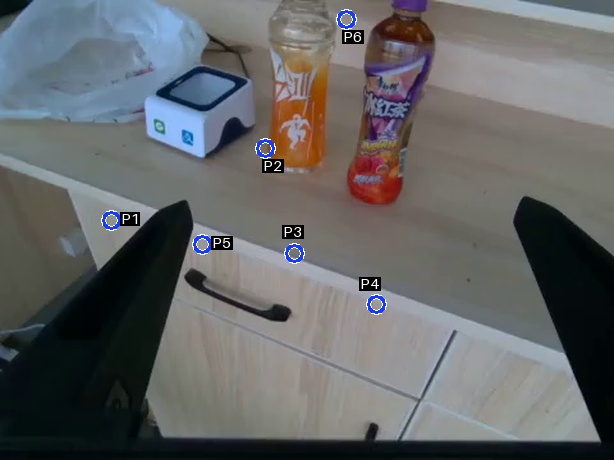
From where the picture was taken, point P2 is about 55.6 centimetres away.
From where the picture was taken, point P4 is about 39.1 centimetres away.
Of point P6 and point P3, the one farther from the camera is point P6.
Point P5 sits 44.5 centimetres from the camera.
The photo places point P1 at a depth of 49.6 centimetres.
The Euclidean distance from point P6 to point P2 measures 34.8 centimetres.
